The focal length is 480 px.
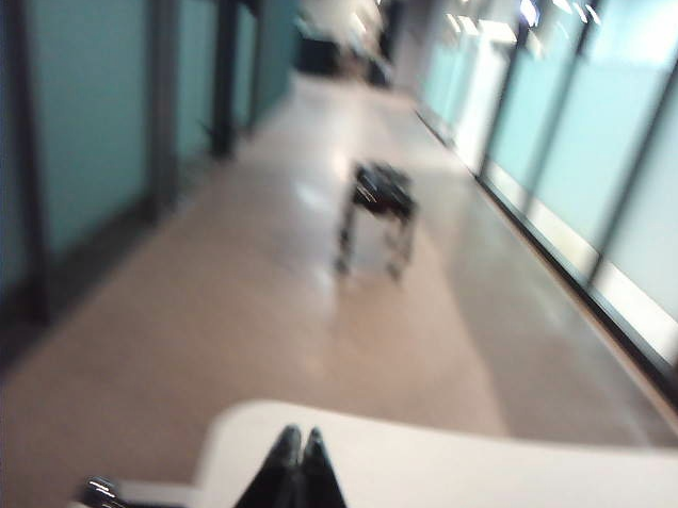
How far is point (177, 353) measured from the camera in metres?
1.73

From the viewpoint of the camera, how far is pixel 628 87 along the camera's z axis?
247.2 centimetres

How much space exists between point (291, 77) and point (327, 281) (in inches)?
173.97

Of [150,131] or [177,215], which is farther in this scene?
[177,215]

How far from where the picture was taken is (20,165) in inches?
57.61

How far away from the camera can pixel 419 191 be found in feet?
13.42

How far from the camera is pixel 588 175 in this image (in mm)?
2747

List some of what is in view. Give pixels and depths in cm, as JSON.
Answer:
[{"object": "white desk", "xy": [479, 466], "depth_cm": 42.2}]

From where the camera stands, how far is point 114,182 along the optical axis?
2118 millimetres

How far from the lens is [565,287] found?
2.71 metres

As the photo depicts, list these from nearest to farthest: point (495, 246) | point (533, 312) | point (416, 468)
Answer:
point (416, 468), point (533, 312), point (495, 246)

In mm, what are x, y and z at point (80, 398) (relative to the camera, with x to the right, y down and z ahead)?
(-772, 434, 1471)

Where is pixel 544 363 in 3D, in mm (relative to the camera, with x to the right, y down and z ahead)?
(841, 450, 1973)

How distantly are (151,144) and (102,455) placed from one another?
5.167 feet

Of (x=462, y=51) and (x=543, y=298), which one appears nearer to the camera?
(x=543, y=298)

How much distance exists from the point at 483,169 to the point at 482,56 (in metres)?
1.37

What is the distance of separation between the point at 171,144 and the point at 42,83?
108.1 centimetres

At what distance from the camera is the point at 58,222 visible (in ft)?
5.75
